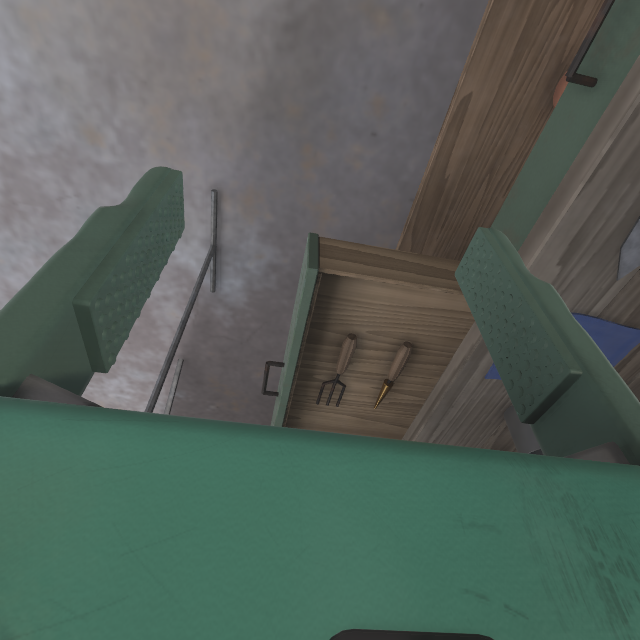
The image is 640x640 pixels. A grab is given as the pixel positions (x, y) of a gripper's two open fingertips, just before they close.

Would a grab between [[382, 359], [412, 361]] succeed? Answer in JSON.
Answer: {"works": true}

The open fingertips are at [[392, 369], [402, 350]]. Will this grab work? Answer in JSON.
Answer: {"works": false, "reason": "too_narrow"}

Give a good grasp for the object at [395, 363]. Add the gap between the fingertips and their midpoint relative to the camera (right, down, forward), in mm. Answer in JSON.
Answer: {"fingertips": [[379, 377], [399, 381]], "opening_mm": 49, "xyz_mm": [161, 138, 901]}

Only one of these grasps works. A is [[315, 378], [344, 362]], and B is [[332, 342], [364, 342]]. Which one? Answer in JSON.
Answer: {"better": "B", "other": "finger_hits_object"}

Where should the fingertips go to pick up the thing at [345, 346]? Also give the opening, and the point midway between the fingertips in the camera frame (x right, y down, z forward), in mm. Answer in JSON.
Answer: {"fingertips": [[334, 350], [355, 352]], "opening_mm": 45, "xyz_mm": [54, 69, 837]}

